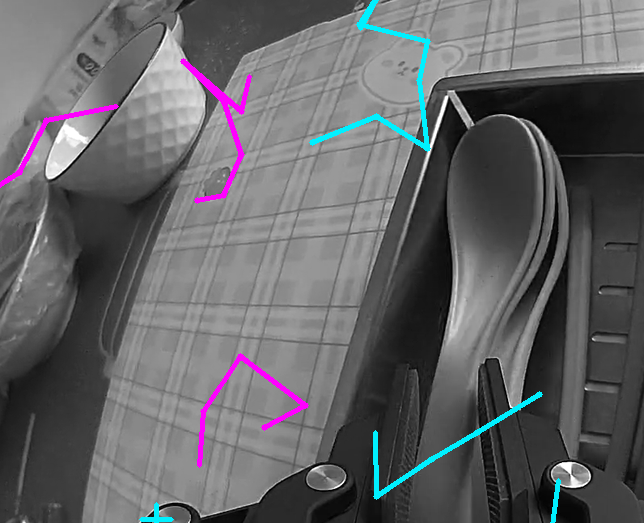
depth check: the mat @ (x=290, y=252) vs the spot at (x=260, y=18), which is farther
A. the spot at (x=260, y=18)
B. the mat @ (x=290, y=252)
A
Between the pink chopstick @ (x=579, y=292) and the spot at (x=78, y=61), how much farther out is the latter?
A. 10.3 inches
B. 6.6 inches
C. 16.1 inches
C
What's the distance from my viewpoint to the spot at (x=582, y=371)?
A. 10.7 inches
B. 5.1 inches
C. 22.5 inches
B
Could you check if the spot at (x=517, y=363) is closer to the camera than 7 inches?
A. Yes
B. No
A
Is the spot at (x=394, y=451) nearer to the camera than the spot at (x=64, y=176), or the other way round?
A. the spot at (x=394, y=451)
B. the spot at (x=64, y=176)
A
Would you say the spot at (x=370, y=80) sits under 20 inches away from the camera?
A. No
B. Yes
B
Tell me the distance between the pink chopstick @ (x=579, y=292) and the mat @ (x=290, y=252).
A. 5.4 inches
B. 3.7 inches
A
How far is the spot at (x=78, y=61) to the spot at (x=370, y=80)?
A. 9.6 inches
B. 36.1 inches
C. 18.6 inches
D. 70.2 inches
C
